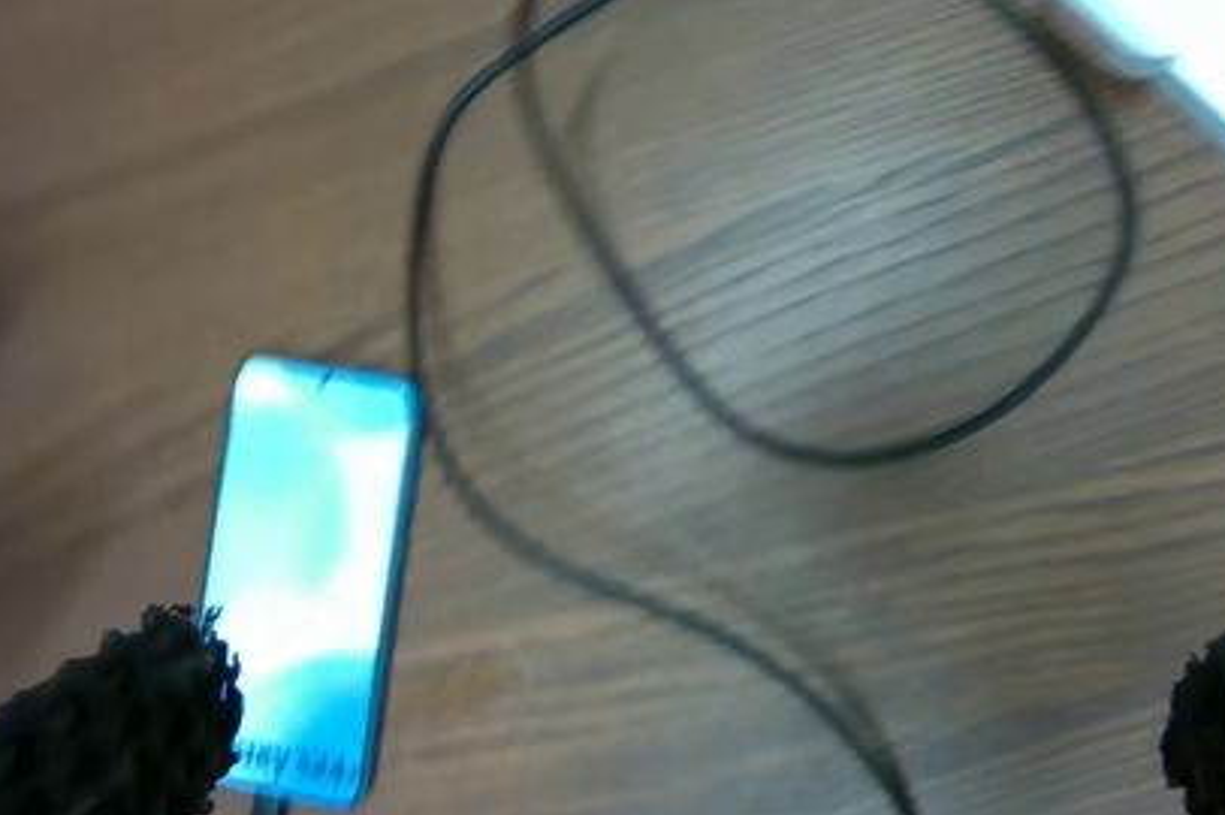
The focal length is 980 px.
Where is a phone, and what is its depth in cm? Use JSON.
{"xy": [324, 424], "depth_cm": 36.2}
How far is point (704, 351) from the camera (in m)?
0.35
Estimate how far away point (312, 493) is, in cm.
36.1
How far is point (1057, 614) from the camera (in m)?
0.33
